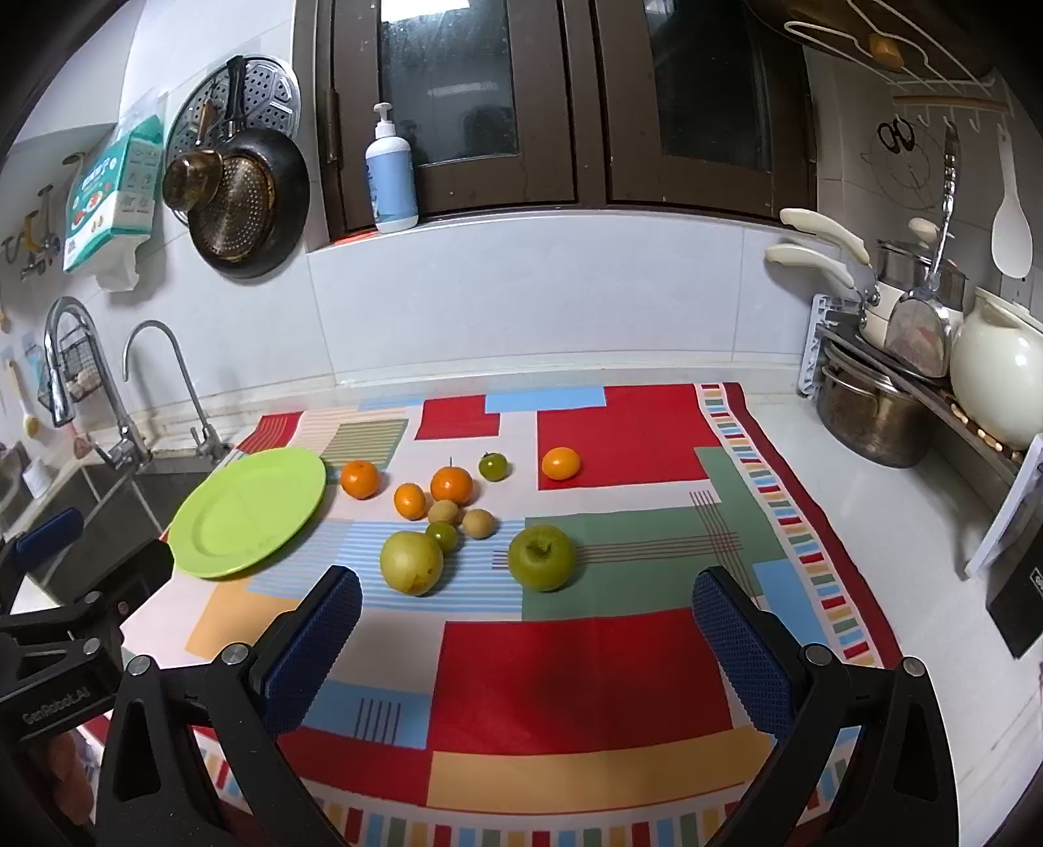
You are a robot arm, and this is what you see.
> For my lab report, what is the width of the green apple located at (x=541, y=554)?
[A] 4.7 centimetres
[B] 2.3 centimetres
A
